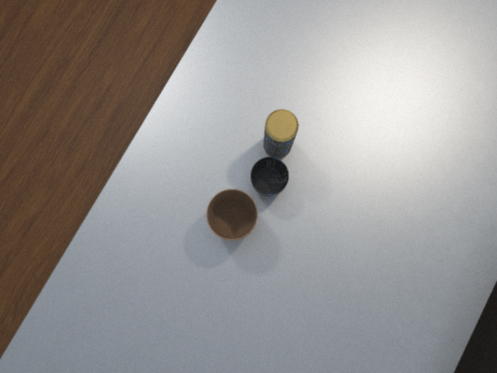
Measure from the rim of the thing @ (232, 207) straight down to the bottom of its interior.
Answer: 7.8 cm
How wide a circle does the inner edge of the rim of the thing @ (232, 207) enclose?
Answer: 8.1 cm
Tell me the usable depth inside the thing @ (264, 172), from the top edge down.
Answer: 5.8 cm
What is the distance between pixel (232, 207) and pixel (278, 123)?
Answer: 19.0 cm
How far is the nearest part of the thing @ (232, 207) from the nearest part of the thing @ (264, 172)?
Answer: 1.8 cm
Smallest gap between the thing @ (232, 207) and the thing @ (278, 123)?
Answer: 8.9 cm
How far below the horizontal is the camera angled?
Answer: 81 degrees
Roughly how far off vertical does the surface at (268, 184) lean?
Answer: 90 degrees
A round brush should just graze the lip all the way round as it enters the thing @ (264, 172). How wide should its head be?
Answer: 6.3 cm
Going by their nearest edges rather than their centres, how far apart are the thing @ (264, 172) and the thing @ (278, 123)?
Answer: 1.1 cm
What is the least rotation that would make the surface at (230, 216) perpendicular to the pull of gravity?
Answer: 0 degrees
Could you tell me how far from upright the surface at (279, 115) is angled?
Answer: 89 degrees
